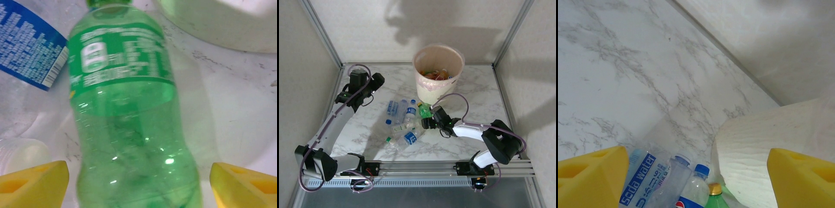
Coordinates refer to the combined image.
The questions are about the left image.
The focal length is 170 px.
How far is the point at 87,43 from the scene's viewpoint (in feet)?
0.273

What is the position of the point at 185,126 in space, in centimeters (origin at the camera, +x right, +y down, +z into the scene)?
(3.4, 1.5, 12.0)

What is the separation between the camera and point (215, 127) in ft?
0.381

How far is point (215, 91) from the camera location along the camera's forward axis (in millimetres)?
121

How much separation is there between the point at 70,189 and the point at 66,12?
0.162 metres

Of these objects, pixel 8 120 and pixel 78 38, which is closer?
pixel 78 38

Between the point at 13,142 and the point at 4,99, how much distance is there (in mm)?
75

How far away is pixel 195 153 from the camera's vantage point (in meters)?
0.115

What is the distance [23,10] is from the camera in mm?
105

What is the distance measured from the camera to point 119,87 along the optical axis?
3.09 inches

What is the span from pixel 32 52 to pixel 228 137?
0.141 m

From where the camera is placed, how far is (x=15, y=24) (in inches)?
4.07

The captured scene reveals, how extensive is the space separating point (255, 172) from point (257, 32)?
78 mm

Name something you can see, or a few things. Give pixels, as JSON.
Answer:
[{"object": "green bottle", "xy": [130, 129]}, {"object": "blue film label", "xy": [30, 56]}]

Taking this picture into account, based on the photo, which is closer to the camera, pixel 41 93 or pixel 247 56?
pixel 247 56

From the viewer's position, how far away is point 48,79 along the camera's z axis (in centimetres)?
12.7

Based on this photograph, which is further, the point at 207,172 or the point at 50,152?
the point at 50,152

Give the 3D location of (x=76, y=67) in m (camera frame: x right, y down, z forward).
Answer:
(-0.031, -0.019, 0.084)
